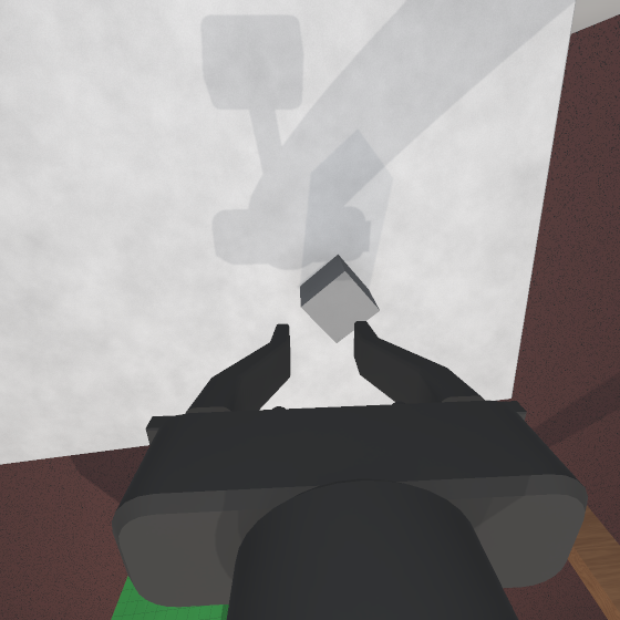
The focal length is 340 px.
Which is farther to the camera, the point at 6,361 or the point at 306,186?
the point at 6,361

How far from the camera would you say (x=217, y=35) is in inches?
9.37

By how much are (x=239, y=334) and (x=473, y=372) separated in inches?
9.96

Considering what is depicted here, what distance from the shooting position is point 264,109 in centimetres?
25.8

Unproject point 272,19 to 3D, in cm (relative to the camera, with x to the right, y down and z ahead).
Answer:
(-2.5, -19.9, 23.5)

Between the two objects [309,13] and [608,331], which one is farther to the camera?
[608,331]

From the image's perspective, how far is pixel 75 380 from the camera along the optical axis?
0.354 m

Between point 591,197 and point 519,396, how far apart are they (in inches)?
29.65

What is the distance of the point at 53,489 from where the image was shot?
4.792 ft

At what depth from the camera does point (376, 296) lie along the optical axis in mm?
328

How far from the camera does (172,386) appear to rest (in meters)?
0.363

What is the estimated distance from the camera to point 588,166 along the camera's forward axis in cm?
99.1

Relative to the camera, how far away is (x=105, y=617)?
190.7 cm

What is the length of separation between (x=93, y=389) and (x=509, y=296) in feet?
1.424

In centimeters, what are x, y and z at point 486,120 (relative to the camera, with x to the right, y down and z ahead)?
(13.8, -14.8, 26.8)

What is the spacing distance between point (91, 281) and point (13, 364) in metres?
0.132

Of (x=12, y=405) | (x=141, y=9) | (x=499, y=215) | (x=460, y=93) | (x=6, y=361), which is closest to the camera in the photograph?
(x=141, y=9)
